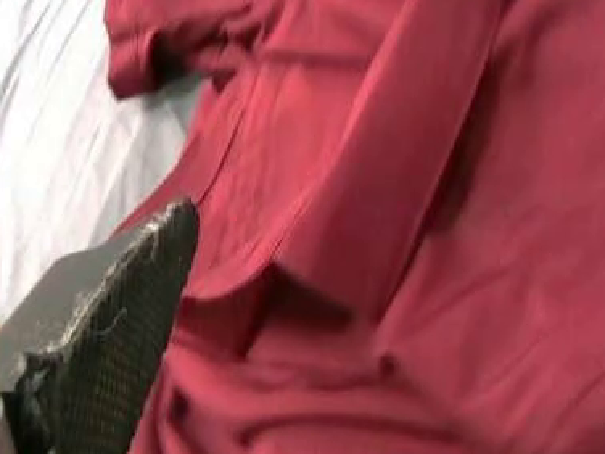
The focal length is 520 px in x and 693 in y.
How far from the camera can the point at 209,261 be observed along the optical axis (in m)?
0.31

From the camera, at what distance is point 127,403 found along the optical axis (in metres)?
0.09

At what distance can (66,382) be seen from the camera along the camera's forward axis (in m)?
0.08

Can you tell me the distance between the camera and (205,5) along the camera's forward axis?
0.35m

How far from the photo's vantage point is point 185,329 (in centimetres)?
28.7

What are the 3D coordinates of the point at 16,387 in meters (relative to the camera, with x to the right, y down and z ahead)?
(-0.037, 0.016, 0.073)

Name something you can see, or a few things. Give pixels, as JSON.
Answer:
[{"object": "shirt", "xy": [501, 70]}]

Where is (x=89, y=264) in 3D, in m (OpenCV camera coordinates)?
(-0.036, 0.005, 0.095)

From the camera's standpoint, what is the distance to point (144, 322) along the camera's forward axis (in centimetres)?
9.8

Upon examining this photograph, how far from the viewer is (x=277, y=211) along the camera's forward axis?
28.8 centimetres

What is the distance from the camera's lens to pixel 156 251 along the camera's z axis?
4.04 inches
